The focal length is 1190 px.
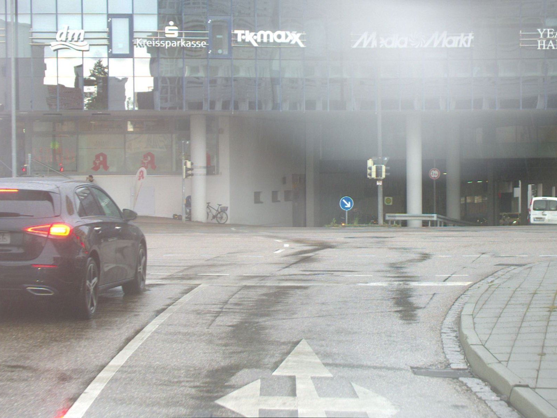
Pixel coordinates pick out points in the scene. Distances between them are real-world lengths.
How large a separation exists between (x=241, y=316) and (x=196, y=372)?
11.1 ft

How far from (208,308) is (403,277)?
189 inches

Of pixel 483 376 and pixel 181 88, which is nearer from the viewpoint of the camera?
pixel 483 376

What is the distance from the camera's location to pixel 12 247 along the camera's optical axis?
11732 millimetres

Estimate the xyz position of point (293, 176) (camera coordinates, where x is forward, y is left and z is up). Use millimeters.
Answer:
(69960, -897, 1918)

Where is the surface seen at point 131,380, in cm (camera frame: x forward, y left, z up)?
(876, 108, -126)

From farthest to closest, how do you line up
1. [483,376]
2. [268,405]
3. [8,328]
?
[8,328] → [483,376] → [268,405]

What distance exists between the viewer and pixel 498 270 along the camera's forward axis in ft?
60.3

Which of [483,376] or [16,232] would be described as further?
[16,232]

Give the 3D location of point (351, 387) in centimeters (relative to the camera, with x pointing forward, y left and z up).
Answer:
(877, -53, -130)

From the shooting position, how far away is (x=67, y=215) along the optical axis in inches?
464

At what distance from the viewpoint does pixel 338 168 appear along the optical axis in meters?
77.5

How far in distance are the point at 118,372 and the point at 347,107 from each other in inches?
1994

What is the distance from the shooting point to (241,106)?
58138mm

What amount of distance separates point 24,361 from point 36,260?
2369mm

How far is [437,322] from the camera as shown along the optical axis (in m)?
12.7

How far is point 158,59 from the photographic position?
188 feet

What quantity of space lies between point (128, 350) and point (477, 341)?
316 cm

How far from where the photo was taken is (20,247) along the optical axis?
11.7 meters

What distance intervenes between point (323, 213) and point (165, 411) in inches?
2576

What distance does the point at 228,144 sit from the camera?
63.2m

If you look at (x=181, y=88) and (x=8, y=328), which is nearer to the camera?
(x=8, y=328)

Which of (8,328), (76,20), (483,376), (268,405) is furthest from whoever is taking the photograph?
(76,20)
